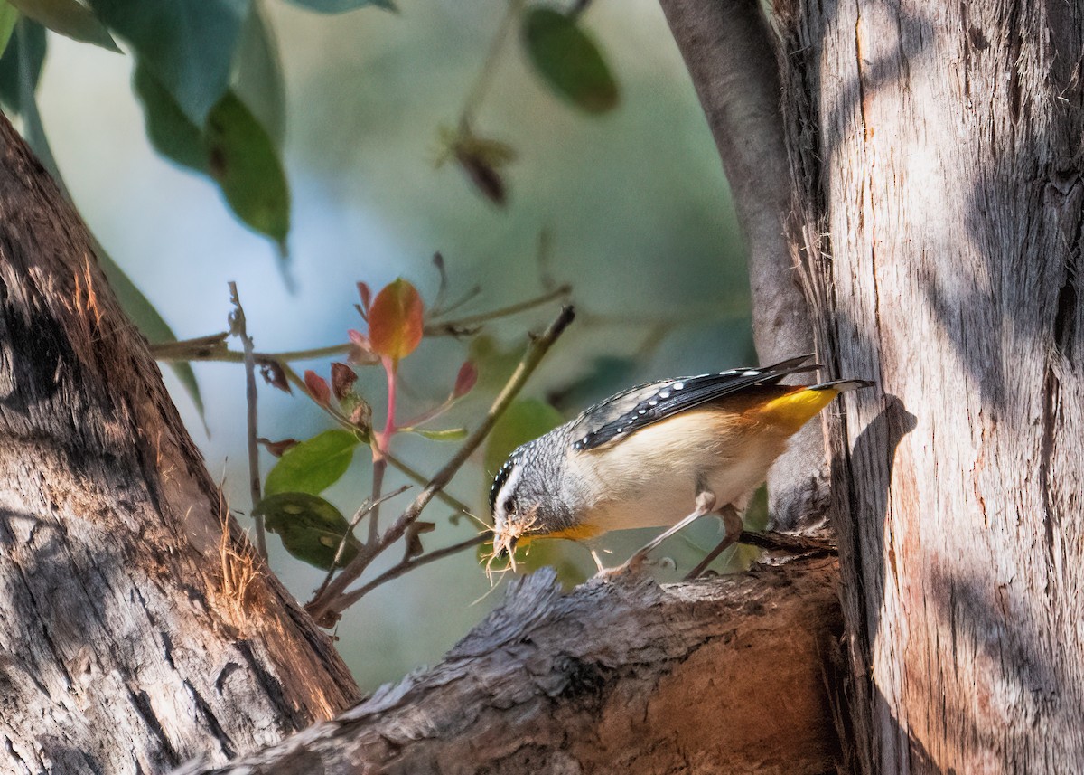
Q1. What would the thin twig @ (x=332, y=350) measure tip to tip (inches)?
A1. 4.0 in

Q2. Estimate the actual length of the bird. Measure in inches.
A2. 3.3 in

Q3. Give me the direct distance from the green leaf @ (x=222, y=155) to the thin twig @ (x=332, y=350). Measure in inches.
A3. 2.4 in

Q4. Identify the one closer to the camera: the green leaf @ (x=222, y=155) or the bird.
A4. The bird

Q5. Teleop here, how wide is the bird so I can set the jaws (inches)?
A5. 1.6 in

